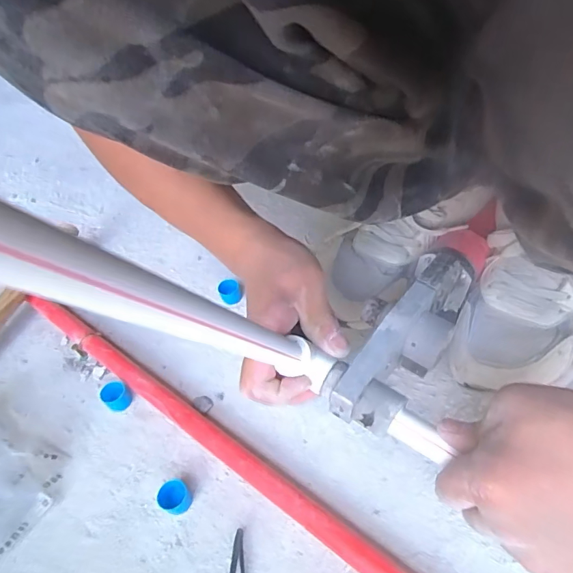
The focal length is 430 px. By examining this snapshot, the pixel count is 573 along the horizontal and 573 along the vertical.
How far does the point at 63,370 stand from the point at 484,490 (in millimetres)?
417

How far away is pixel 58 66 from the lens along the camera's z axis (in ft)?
0.547

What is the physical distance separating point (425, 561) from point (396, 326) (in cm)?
17.1

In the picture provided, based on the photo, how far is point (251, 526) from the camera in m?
0.332

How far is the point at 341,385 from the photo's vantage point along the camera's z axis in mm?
298

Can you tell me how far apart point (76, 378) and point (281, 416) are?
222 mm

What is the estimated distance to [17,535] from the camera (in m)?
0.345

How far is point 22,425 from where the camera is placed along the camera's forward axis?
412 mm

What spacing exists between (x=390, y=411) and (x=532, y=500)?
0.324 feet

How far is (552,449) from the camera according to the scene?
203 millimetres

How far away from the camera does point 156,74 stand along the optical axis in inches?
6.95

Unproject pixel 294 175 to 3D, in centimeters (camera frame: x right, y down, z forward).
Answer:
(0.5, -6.5, 25.9)

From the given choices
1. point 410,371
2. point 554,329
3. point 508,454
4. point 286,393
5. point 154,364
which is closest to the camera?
point 508,454

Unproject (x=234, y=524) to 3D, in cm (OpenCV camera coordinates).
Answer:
(-4.1, 19.0, 33.5)

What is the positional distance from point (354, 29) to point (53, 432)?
16.27 inches

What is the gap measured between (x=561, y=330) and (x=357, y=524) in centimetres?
23.1

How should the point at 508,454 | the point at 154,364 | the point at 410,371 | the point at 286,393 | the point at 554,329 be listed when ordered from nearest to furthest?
the point at 508,454 < the point at 286,393 < the point at 554,329 < the point at 410,371 < the point at 154,364

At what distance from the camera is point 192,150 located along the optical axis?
0.710 feet

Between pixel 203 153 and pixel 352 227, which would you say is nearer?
pixel 203 153

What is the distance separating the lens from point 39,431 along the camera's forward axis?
0.407 m

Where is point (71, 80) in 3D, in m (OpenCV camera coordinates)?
(-0.080, -0.077, 0.171)

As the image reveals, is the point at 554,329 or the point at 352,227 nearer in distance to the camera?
the point at 554,329

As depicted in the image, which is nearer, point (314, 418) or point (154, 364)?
point (314, 418)
